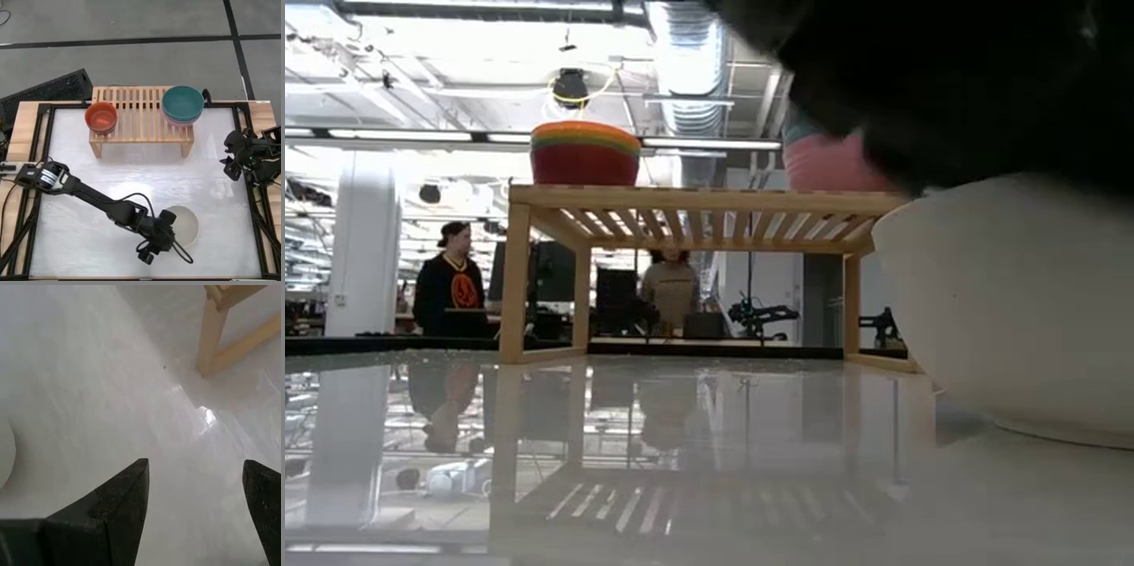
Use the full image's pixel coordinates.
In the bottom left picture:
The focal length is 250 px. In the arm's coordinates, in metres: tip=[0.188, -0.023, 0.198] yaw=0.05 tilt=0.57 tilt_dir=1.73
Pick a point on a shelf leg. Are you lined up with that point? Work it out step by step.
Shelf leg: at (214, 332)
Going straight down, the gripper lands at: (194, 477)
Error right in the image ≈ 0.020 m
Error up in the image ≈ 0.131 m
Image right, in the arm's axes = (cos(yaw), sin(yaw)) = (cos(0.05), sin(0.05)) = (0.999, 0.050)
Image up, in the arm's axes = (-sin(yaw), cos(yaw)) = (-0.050, 0.999)
Move = error right × image right + error up × image up = 0.020 × (0.999, 0.050) + 0.131 × (-0.050, 0.999) = (0.013, 0.132) m
Target = tip + move = (0.188, -0.023) + (0.013, 0.132) = (0.201, 0.109) m
Length of the move = √(0.013² + 0.132²) = 0.133 m
Lined up (within 0.02 m)? 0.133 ≥ 0.02, so no
